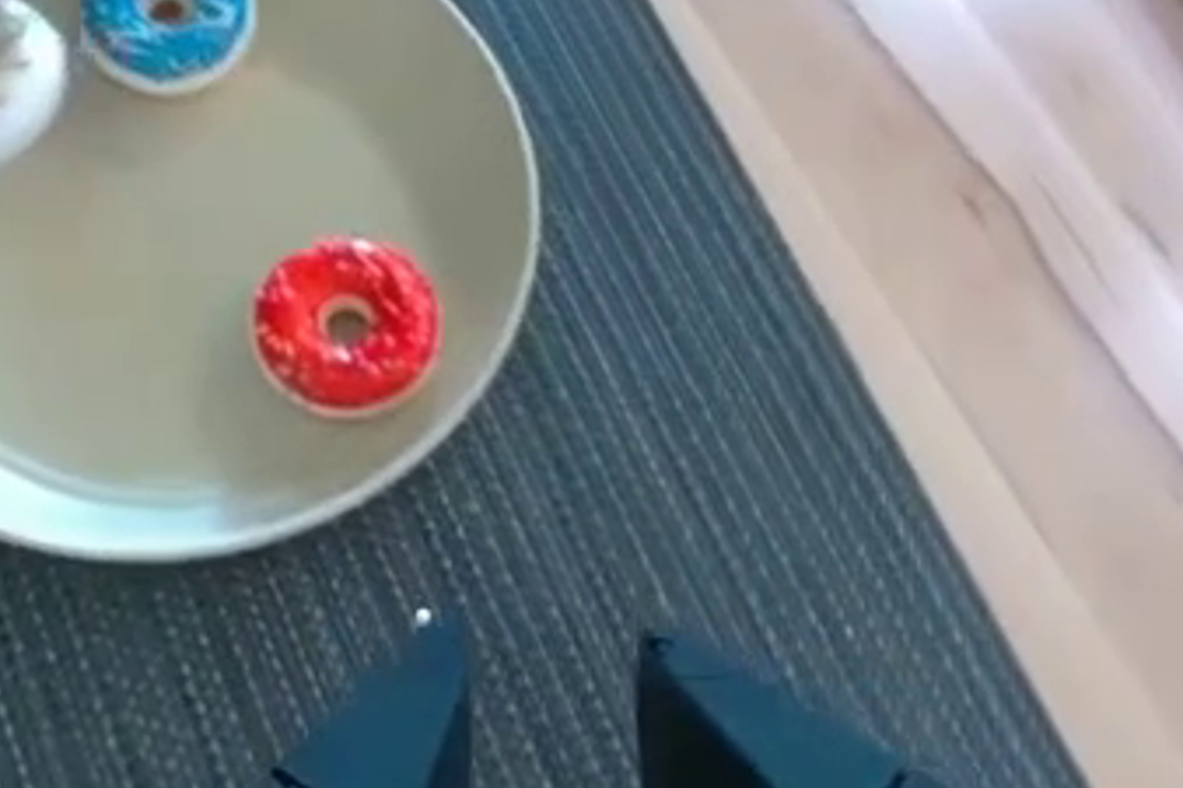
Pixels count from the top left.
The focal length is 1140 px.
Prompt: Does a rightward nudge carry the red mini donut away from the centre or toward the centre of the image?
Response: toward the centre

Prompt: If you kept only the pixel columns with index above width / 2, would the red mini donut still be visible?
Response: no

